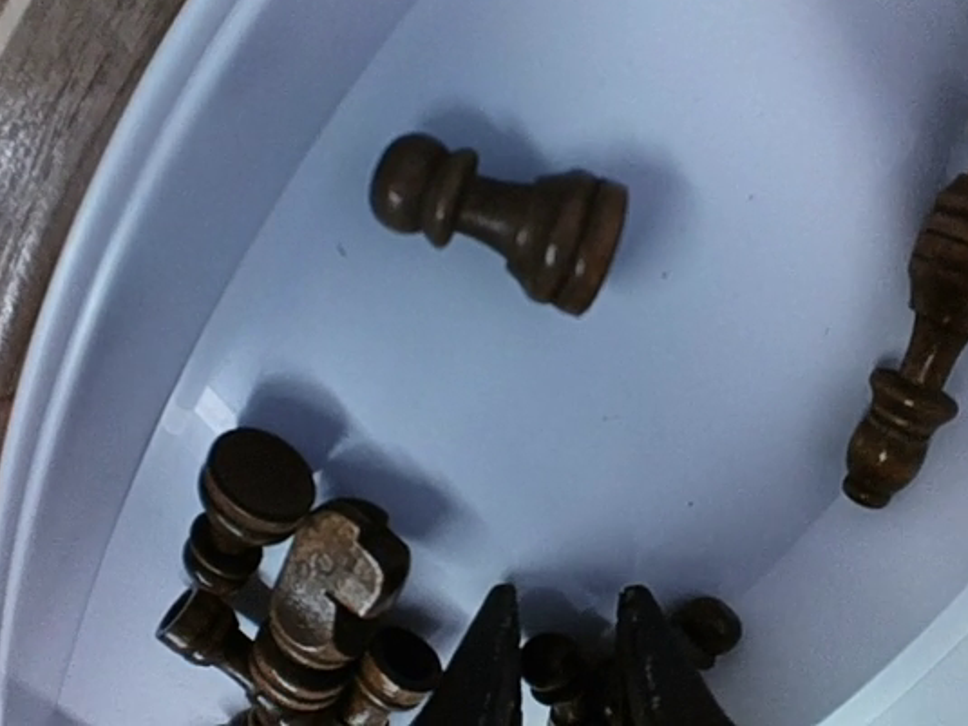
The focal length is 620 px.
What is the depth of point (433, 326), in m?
0.077
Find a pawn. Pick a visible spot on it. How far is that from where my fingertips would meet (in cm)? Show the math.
Where the fingertips would meet: pixel (569, 615), depth ≈ 9.2 cm
Pawn: pixel (556, 227), depth ≈ 6.4 cm
Forward = object depth - fingertip depth = 6.4 - 9.2 = -2.8 cm
Right of the fingertips ≈ -0.2 cm
Down from the fingertips ≈ -6.1 cm
Straight-line distance = sqrt(forward^2 + right^2 + down^2) = sqrt((-2.8)^2 + (-0.2)^2 + (-6.1)^2) = 6.7 cm
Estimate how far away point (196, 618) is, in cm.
7.5
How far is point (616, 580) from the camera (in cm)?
9.3
